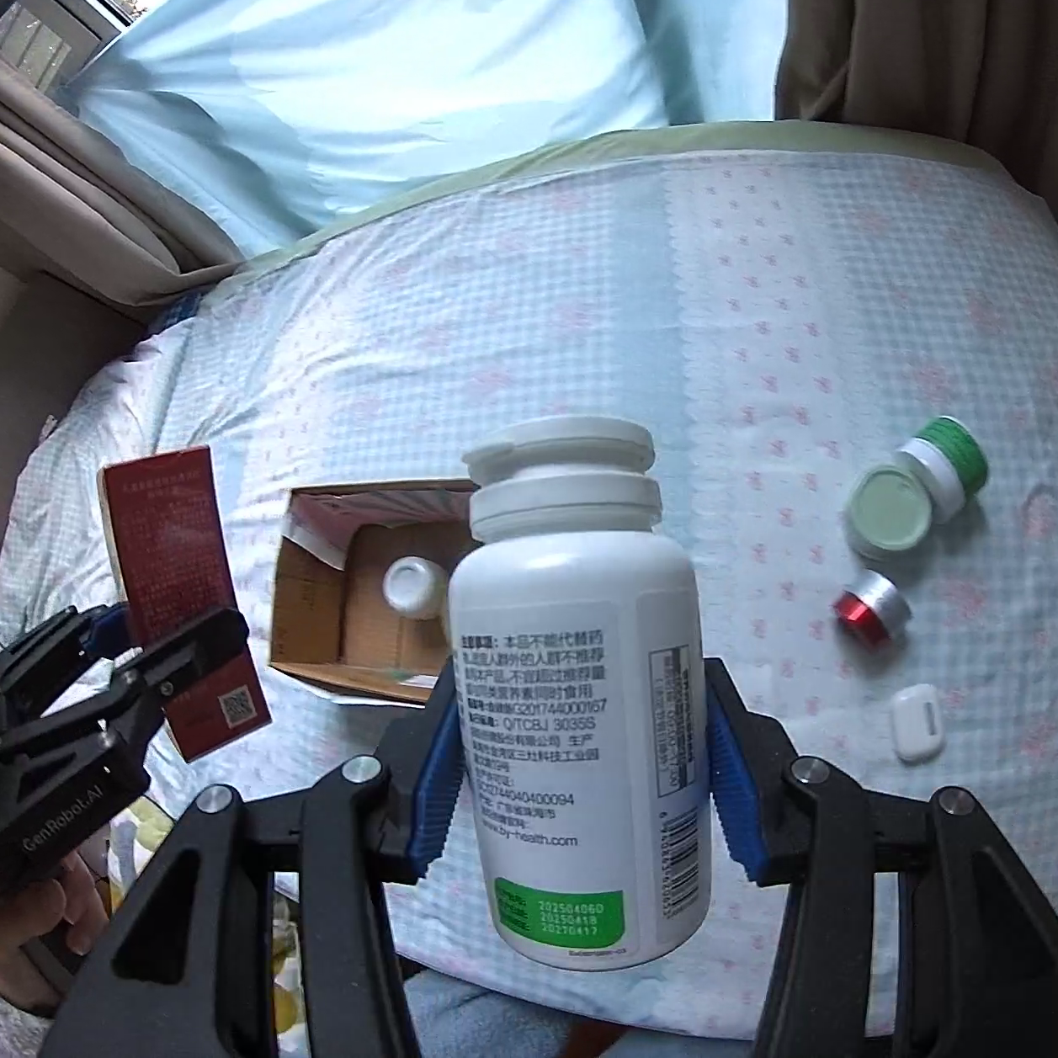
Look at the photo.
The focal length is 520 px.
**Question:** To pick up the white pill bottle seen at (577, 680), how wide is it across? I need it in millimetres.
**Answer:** 46 mm

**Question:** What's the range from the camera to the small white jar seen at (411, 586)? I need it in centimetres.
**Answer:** 44.0 cm

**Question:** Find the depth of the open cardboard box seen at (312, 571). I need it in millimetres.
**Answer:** 468 mm

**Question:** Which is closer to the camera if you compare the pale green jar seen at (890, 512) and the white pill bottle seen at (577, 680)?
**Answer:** the white pill bottle

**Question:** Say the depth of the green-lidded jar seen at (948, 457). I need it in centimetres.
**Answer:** 30.8 cm

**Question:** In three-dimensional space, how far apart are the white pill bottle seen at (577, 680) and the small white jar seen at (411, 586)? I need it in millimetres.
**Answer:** 390 mm

